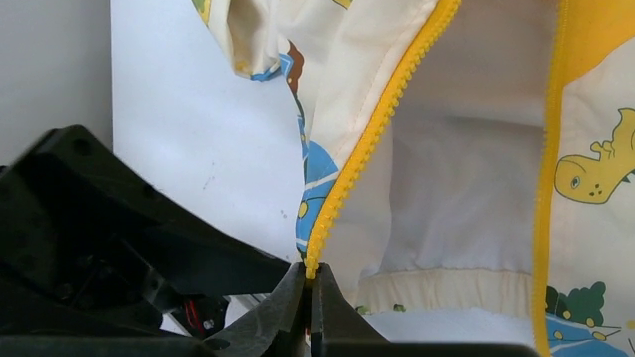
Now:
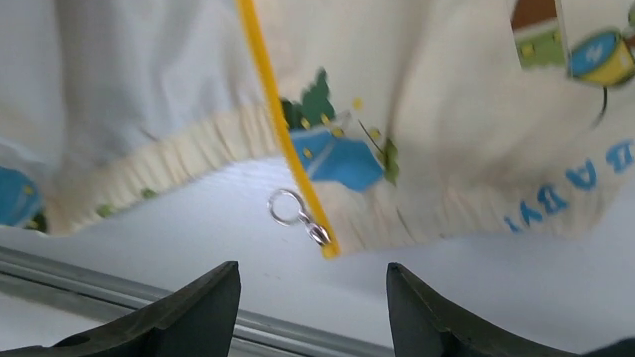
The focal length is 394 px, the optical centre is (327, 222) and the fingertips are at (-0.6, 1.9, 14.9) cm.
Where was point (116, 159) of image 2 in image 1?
[381, 274]
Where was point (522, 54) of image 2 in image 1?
out of view
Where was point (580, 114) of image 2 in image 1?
out of view
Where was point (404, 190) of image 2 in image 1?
out of view
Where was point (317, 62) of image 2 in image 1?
[598, 276]
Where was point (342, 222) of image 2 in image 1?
out of view
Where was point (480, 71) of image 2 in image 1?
out of view
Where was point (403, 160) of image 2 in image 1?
out of view
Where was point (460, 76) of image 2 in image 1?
out of view
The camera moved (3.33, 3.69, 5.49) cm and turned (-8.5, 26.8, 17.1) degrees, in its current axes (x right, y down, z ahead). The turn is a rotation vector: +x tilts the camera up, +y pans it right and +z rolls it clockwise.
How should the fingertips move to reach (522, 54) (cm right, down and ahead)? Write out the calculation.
Match in image 1: out of view, so can't triangulate
Depth ≈ 15.8 cm
Right of the camera = (x - centre x) × depth / focal length = (522 - 327) × 15.8 / 394 = 7.8 cm
Down from the camera = (y - centre y) × depth / focal length = (54 - 222) × 15.8 / 394 = -6.7 cm
Offset = (right, down, depth) - fingertips = (7.8, -6.7, 15.8) - (-0.6, 1.9, 14.9) = (8.4, -8.6, 0.9) cm
If I closed now, would that point be between the fingertips? no
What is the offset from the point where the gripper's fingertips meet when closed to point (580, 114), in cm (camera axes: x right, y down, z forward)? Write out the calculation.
Match in image 1: out of view, so can't triangulate
Depth ≈ 15.9 cm
Right of the camera ≈ 10.4 cm
Down from the camera ≈ -4.4 cm
Offset = (right, down, depth) - fingertips = (10.4, -4.4, 15.9) - (-0.6, 1.9, 14.9) = (11.0, -6.3, 1.0) cm
If I closed now, would that point be between the fingertips? no
